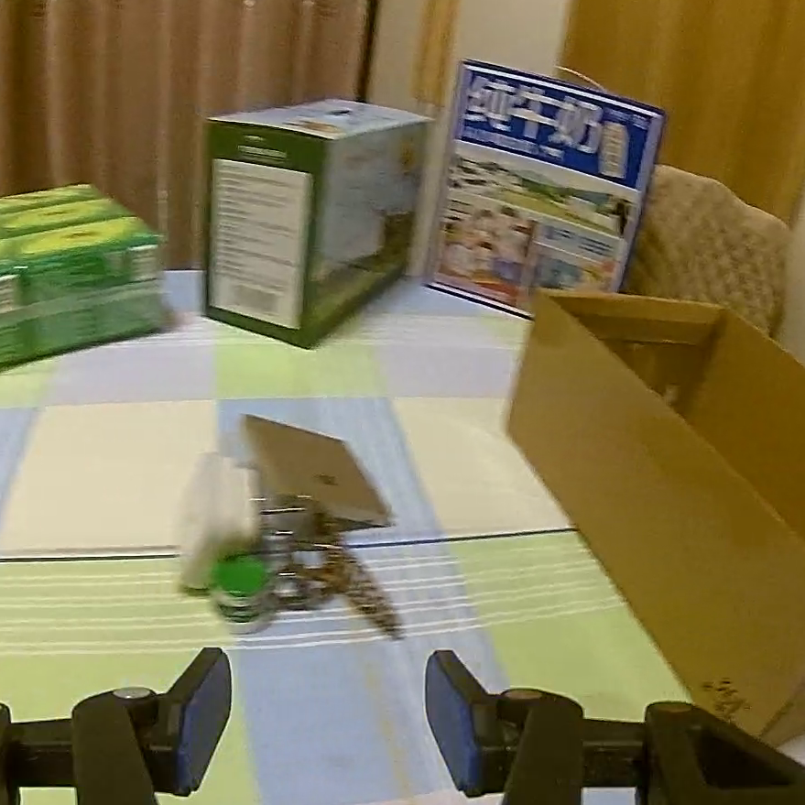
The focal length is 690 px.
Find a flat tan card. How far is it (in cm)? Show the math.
Pixel: (318, 470)
Edge pixels: (244, 442), (388, 505)
Apparent span = sqrt((388 - 244)^2 + (505 - 442)^2) = 157 px
Real span ≈ 10.5 cm
Distance = focal length * real span / apparent span = 690 * 10.5 / 157 = 46.1 cm
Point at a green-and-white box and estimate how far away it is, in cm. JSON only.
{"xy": [313, 209], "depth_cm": 54.5}
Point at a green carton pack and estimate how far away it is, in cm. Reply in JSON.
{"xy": [16, 287], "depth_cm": 50.9}
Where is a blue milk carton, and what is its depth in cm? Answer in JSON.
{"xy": [547, 190], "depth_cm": 65.4}
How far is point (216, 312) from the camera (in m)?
0.648
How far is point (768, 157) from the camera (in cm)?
77.7
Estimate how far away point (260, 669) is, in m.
0.353
